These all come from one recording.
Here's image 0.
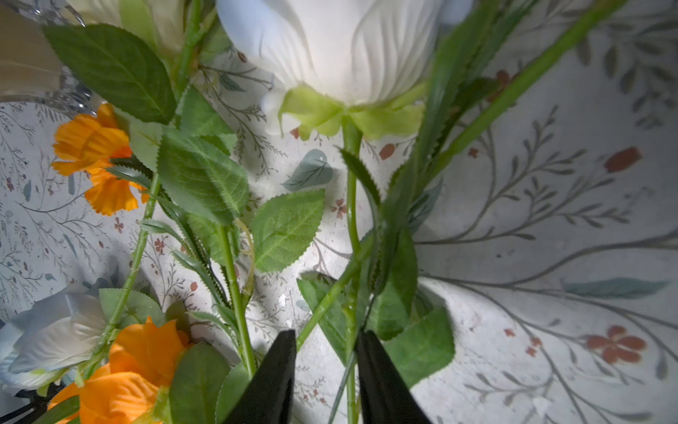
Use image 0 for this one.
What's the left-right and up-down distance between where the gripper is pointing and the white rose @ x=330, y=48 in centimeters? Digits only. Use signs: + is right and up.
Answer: (-0.5, +9.6)
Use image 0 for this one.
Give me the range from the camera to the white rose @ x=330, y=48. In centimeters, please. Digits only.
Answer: 7.1
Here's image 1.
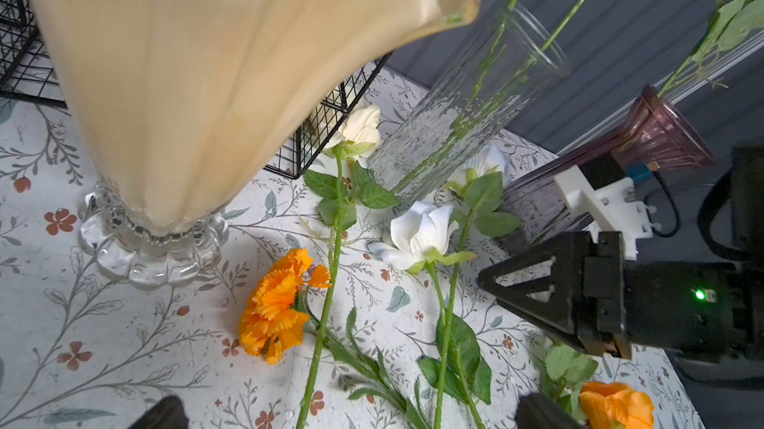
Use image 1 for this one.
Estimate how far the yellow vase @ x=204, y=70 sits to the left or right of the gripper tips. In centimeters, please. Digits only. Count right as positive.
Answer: -3.9
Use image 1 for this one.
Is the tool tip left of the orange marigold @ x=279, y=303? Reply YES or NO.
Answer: NO
